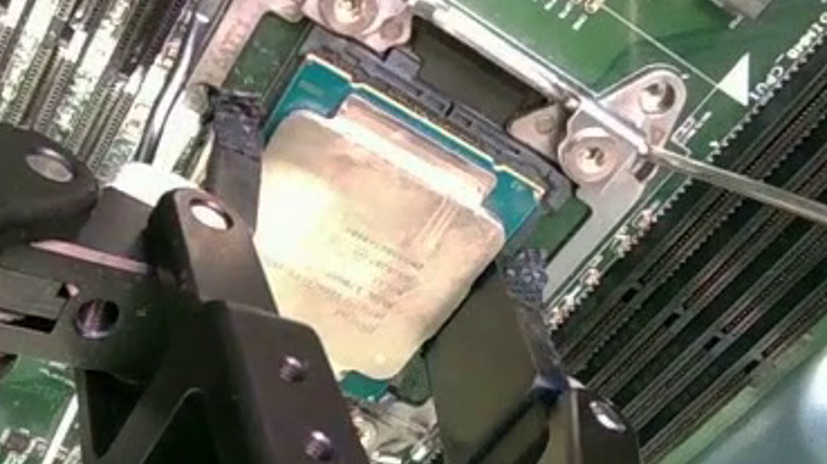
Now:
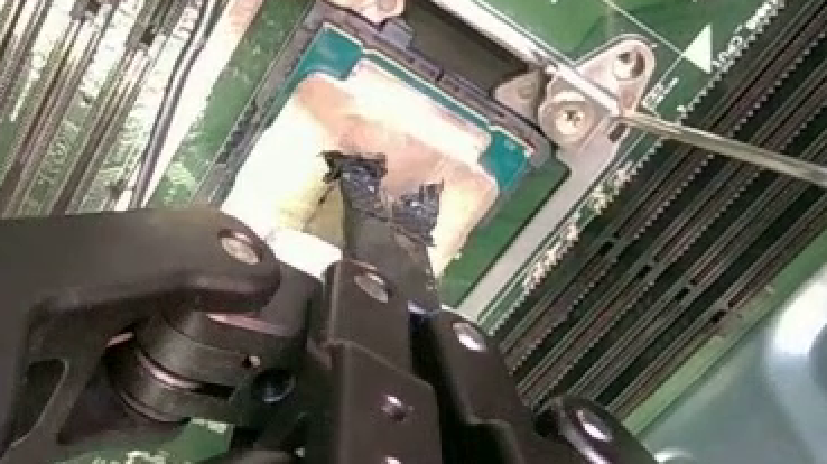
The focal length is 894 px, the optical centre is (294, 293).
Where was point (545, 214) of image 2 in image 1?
[564, 257]
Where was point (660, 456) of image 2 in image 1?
out of view
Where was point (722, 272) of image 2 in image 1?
[756, 320]
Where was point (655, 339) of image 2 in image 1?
[681, 389]
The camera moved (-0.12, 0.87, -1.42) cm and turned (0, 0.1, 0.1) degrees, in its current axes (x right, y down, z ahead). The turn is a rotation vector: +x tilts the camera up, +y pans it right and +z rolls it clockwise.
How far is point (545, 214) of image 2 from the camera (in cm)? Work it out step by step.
In image 1: (564, 257)
Lens distortion: small
Without the rotation = (564, 257) rotated by (0, -0.1, -0.1) degrees = (562, 257)
Shift in y = 257 - 214 = 43 px
Pixels from centre = 257 - 293 = -36 px
Depth = (focal length × move down - pixels from centre × move ahead) / shift = (894 × 0.87 - (-36) × (-1.42)) / 43 = (777.78 - 51.12) / 43 = 726.66 / 43 = 16.9 cm
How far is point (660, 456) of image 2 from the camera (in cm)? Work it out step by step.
In image 1: out of view, so can't triangulate
Estimated depth ≈ 19.8 cm
